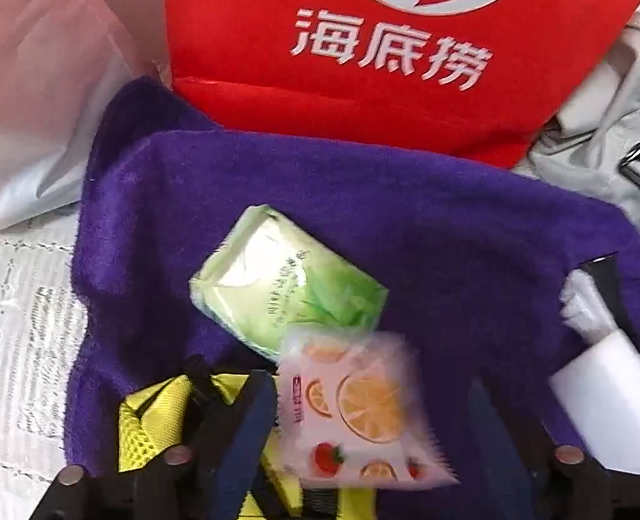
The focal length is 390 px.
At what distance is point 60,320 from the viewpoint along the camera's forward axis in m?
0.168

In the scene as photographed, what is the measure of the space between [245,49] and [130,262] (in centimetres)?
11.4

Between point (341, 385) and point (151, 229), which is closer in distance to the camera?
point (341, 385)

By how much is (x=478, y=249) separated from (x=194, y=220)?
16.4cm

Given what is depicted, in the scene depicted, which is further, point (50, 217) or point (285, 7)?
point (50, 217)

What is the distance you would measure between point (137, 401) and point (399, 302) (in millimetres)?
136

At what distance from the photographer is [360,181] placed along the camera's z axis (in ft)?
0.685

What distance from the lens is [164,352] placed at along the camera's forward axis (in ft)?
0.515

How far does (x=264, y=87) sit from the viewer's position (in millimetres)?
192

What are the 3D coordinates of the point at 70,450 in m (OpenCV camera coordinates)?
(-0.098, 0.069, 0.112)

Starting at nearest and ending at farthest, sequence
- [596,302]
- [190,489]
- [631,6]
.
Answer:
[190,489] < [631,6] < [596,302]

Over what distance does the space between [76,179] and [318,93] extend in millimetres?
138

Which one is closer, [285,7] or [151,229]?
[285,7]

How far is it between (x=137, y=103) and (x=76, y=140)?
0.039 metres

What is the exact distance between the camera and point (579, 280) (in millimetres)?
194

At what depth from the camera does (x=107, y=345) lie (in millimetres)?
131

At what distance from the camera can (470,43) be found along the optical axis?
0.512 ft

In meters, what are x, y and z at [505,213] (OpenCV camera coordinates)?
(0.119, -0.031, 0.229)

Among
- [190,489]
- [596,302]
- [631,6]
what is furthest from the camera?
[596,302]

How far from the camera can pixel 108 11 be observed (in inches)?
5.92

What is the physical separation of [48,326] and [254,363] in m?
0.115

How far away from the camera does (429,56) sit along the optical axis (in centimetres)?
16.6

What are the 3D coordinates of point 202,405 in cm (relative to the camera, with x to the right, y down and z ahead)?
(-4.5, 5.3, 13.3)
